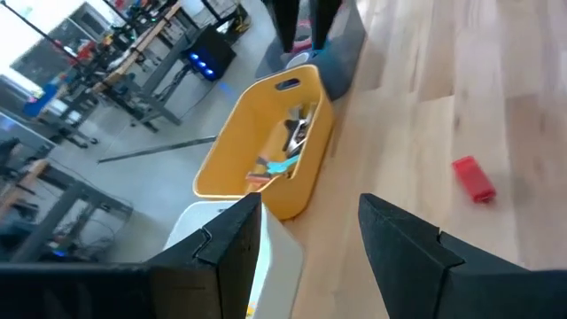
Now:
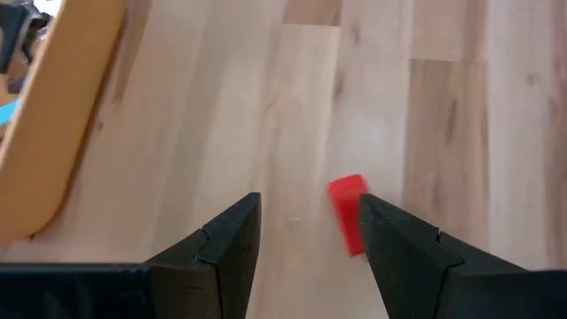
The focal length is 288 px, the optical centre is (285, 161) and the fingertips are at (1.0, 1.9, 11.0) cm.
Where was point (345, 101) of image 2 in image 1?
[462, 129]
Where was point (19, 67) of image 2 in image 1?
[292, 147]
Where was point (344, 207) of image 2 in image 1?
[461, 172]
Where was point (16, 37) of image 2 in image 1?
[292, 134]
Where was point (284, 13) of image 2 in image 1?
[418, 97]
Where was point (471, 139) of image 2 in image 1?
[562, 130]
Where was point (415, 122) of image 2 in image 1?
[514, 129]
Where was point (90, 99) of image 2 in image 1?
[321, 155]
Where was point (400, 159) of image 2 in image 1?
[505, 151]
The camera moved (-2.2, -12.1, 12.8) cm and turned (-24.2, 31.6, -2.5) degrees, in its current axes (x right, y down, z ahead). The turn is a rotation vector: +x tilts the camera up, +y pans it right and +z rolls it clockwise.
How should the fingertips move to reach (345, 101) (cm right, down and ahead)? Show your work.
Same point in image 1: (462, 129)
Lens distortion: small
Corrected for the turn = (462, 129) rotated by (24.2, -31.6, 2.5) degrees = (297, 10)
Shift in y = 10 - 101 = -91 px
Pixels from centre = 10 - 161 = -151 px
Depth = (focal length · move down - pixels from centre · move ahead) / shift = (288 · (-12.1) - (-151) · 12.8) / (-91) = (-3484.8 - (-1932.8)) / (-91) = -1552 / (-91) = 17.1 cm
Right of the camera = (x - centre x) · depth / focal length = (345 - 285) · 17.1 / 288 = 3.6 cm
Down from the camera = (y - centre y) · depth / focal length = (101 - 161) · 17.1 / 288 = -3.6 cm
Offset = (right, down, depth) - fingertips = (3.6, -3.6, 17.1) - (1.0, 1.9, 11.0) = (2.6, -5.5, 6.1) cm
Between the fingers? no
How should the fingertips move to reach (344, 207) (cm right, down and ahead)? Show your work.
Same point in image 1: (461, 172)
Lens distortion: small
Corrected for the turn = (461, 172) rotated by (24.2, -31.6, 2.5) degrees = (289, 54)
Shift in y = 54 - 207 = -153 px
Pixels from centre = 54 - 161 = -107 px
Depth = (focal length · move down - pixels from centre · move ahead) / shift = (288 · (-12.1) - (-107) · 12.8) / (-153) = (-3484.8 - (-1369.6)) / (-153) = -2115.2 / (-153) = 13.8 cm
Right of the camera = (x - centre x) · depth / focal length = (344 - 285) · 13.8 / 288 = 2.8 cm
Down from the camera = (y - centre y) · depth / focal length = (207 - 161) · 13.8 / 288 = 2.2 cm
Offset = (right, down, depth) - fingertips = (2.8, 2.2, 13.8) - (1.0, 1.9, 11.0) = (1.8, 0.3, 2.8) cm
Between the fingers? no
